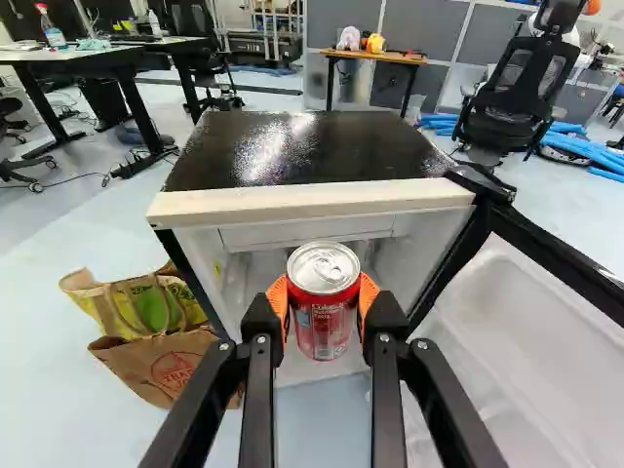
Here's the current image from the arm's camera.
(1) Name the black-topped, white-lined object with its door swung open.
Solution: It is a mini fridge.
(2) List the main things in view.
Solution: A gripper, a drink can, an open mini fridge, shopping bags, desks and office chairs are in view.
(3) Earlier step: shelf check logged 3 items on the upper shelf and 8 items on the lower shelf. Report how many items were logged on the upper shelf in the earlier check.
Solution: 3 items
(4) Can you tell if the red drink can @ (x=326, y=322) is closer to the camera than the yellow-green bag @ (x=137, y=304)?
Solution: yes
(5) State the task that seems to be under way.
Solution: moving a drink can at a mini fridge
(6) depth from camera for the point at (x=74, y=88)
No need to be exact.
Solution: 347 centimetres
